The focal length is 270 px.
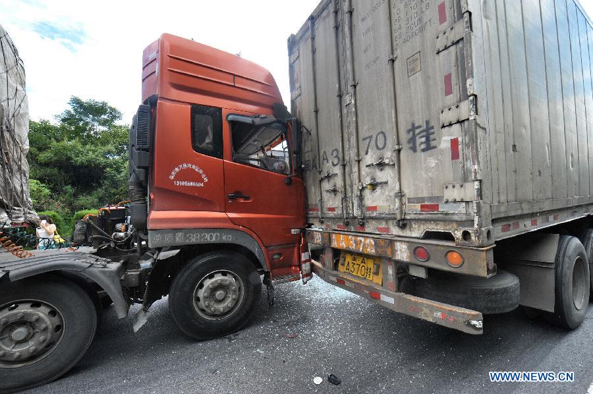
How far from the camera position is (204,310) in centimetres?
305

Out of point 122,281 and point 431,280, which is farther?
point 122,281

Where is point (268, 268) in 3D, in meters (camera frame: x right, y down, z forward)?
(-0.36, 0.92, 3.47)

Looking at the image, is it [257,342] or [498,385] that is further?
[257,342]

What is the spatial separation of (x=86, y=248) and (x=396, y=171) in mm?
4237

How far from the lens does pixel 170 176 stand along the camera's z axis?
299 cm

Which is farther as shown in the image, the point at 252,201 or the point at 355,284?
the point at 252,201

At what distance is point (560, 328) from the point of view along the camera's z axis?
10.1 ft

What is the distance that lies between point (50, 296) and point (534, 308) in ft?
16.0

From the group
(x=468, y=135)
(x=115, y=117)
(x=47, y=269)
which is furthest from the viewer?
(x=115, y=117)

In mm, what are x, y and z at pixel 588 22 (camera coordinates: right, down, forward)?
(4686, -2801, 4332)

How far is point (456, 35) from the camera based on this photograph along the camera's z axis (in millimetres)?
2062

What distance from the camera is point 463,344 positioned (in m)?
2.86

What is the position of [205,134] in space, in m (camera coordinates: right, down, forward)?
(-1.09, -0.75, 3.23)

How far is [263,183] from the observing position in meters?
3.52

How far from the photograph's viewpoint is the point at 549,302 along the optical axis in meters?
2.78

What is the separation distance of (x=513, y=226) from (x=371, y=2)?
2.57m

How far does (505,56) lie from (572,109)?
2.19 metres

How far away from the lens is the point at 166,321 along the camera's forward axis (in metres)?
3.64

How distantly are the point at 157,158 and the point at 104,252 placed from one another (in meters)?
1.83

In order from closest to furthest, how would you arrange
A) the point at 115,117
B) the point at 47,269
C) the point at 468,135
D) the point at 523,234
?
the point at 468,135 → the point at 47,269 → the point at 523,234 → the point at 115,117

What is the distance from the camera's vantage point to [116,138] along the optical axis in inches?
832

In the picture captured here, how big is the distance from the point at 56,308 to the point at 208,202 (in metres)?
1.66
